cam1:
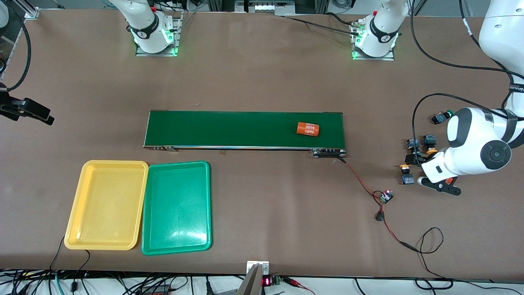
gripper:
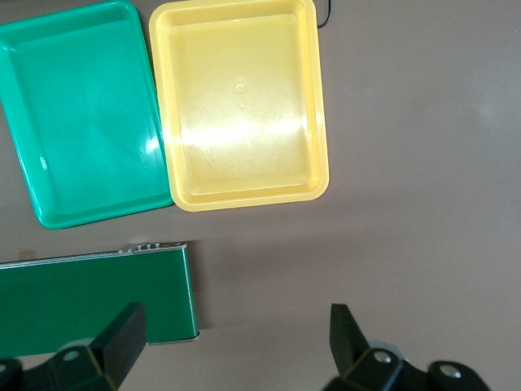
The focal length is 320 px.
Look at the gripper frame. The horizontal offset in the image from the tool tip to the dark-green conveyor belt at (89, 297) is 0.264 meters to the left.
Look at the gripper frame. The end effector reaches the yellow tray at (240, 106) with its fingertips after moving 0.023 meters to the left, 0.169 meters up and 0.393 meters forward.
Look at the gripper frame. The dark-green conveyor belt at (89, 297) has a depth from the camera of 0.502 meters.
